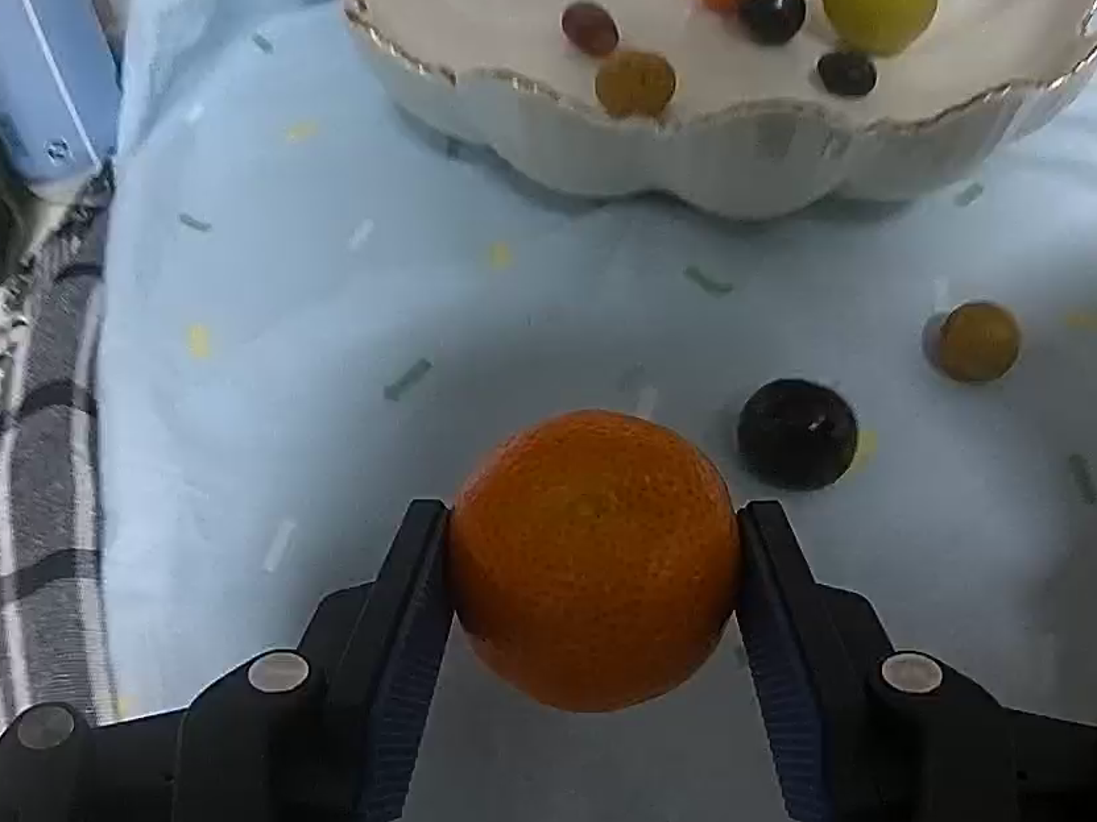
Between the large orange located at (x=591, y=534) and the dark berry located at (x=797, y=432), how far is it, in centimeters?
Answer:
8.9 cm
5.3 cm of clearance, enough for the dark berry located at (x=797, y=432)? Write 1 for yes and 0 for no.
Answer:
1
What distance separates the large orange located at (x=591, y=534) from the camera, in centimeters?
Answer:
10.1 cm
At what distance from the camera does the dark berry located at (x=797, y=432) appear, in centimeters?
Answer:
17.7 cm
